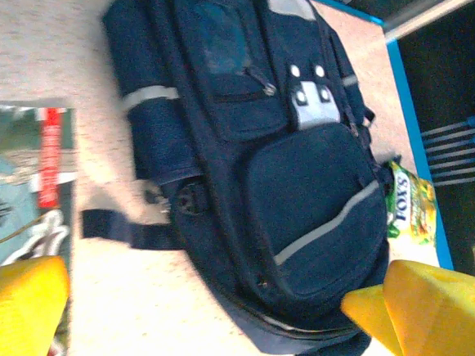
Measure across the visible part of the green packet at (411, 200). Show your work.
True span ≈ 11.7 cm
Edge pixels: (411, 173), (411, 241)
Span in the image = 241 - 173 = 68 px
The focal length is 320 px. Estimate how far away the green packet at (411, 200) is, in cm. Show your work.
Distance = focal length · true span / span in the image = 320 · 11.7 / 68 = 55.1 cm
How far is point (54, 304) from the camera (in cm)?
8.8
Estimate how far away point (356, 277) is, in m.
0.361
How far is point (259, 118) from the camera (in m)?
0.334
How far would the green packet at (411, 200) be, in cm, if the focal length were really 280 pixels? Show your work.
Distance = focal length · true span / span in the image = 280 · 11.7 / 68 = 48.2 cm
